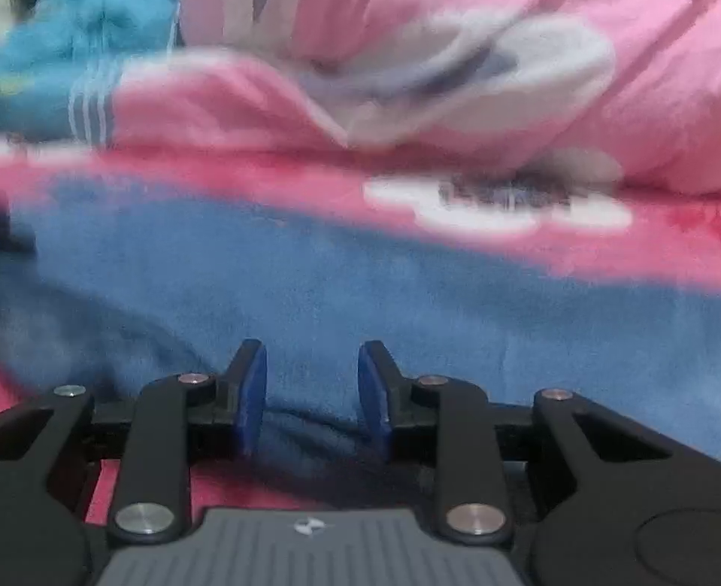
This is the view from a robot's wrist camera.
1. the depth at the spot at (x=455, y=479) in centimeters?
Its depth is about 6.8 cm.
2. Can you tell me which is farther away, the spot at (x=210, y=560) or the spot at (x=44, y=151)?
The spot at (x=44, y=151) sits farther back.
3. Verify: the spot at (x=547, y=221) has smaller depth from the camera than the spot at (x=442, y=390).
Nope
4. camera to the spot at (x=289, y=160) distance pls
In centimeters, please.
61.4 cm, roughly.
5. what is distance of the spot at (x=110, y=158) to the camera
In centimeters, please.
Roughly 60.8 cm from the viewpoint.
6. Kindly provide the distance between the spot at (x=547, y=221) and the spot at (x=289, y=160). In centimeters, please.
I get 30.5 cm.
